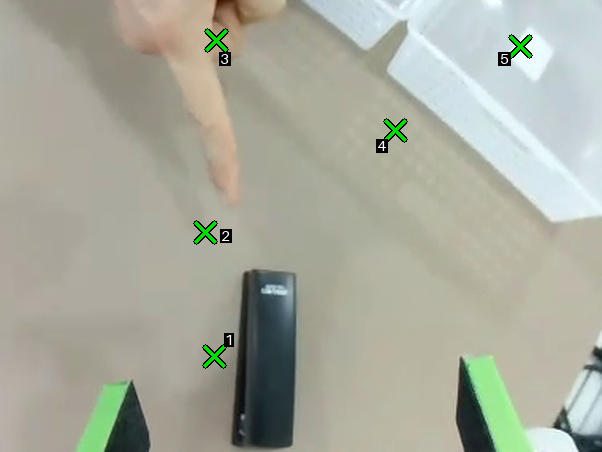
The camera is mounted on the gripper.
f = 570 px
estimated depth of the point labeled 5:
19.4 inches
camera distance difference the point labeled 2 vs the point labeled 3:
4.4 inches
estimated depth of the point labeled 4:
17.5 inches
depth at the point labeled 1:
15.0 inches
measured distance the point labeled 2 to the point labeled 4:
6.7 inches
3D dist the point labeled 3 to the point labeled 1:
8.2 inches
